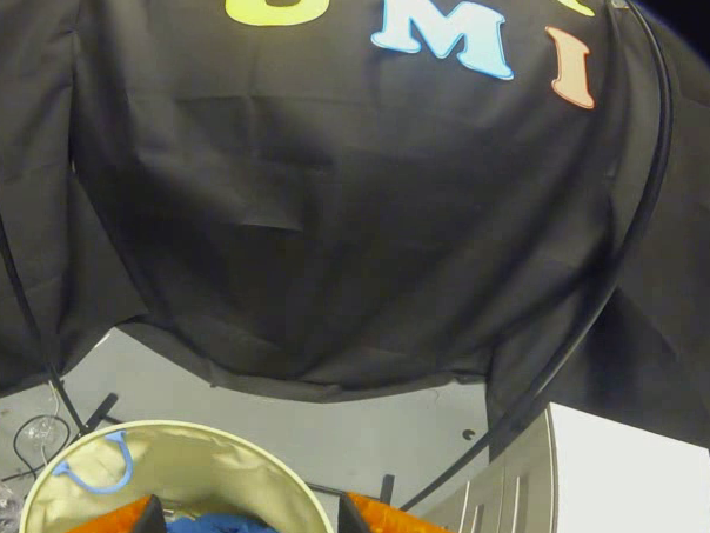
Prompt: What's the distance from my viewpoint to the spot at 373,162?
a: 179 cm b: 384 cm c: 83 cm d: 39 cm
Response: c

Prompt: please estimate depth for the spot at 387,479
a: 93 cm b: 165 cm
Response: a

Prompt: how far is the spot at 29,128 from the spot at 373,162 in real life
a: 254 cm b: 150 cm c: 88 cm
Response: c

Prompt: does the spot at 29,128 exceed 160 cm in distance from the camera
a: No b: Yes
Response: a

Prompt: Tell me if the spot at 364,144 is nearer to the camera than 200 cm.
a: Yes b: No
Response: a

Prompt: the depth at the spot at 94,241?
a: 46 cm b: 96 cm
Response: b

Prompt: Could you work out the distance between the spot at 387,479 and the spot at 108,259?
a: 386 cm b: 173 cm c: 116 cm d: 258 cm
Response: c

